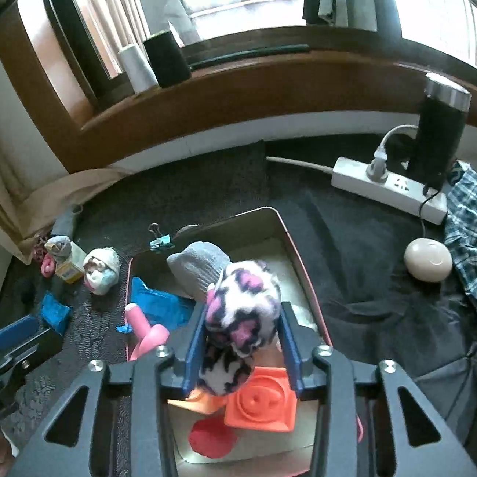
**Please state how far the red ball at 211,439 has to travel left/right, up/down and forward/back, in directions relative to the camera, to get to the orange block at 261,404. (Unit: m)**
0.039 metres to the right, 0.045 metres up, 0.001 metres back.

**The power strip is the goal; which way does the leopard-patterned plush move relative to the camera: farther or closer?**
Farther.

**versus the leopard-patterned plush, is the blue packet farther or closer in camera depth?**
Farther.

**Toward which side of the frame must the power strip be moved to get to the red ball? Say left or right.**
Left.

